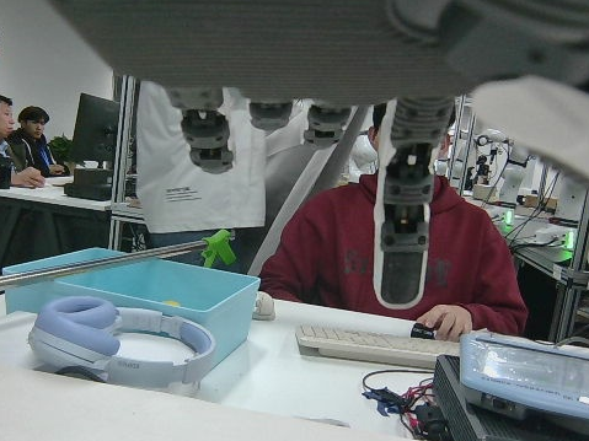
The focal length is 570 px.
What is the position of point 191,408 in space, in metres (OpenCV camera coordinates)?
(-0.092, 0.167, 0.499)

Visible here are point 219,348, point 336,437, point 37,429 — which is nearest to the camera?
point 37,429

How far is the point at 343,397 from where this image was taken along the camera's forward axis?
0.764 metres

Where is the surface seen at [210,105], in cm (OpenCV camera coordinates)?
(-2.3, -3.2, 15.9)

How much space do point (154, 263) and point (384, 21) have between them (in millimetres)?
927

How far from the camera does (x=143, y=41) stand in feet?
0.294

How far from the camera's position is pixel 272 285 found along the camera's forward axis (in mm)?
1405

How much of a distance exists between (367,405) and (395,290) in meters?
0.588

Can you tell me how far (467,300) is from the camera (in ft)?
4.409

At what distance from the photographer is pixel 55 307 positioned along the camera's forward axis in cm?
62.7

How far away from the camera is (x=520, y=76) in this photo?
83 mm

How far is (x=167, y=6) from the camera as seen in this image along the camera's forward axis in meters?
0.082

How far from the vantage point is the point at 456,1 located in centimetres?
7.4

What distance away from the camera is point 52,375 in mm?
525

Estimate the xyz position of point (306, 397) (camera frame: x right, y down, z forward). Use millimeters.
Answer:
(16, 234, 749)

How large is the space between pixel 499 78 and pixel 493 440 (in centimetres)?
56.1

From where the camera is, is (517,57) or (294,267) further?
(294,267)

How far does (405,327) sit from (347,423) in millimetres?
461

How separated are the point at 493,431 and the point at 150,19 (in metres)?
0.595

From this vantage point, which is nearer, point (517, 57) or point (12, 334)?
point (517, 57)

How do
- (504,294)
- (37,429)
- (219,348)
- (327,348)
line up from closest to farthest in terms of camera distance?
1. (37,429)
2. (219,348)
3. (327,348)
4. (504,294)

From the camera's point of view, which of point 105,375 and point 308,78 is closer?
point 308,78

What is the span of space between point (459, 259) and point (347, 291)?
0.272m
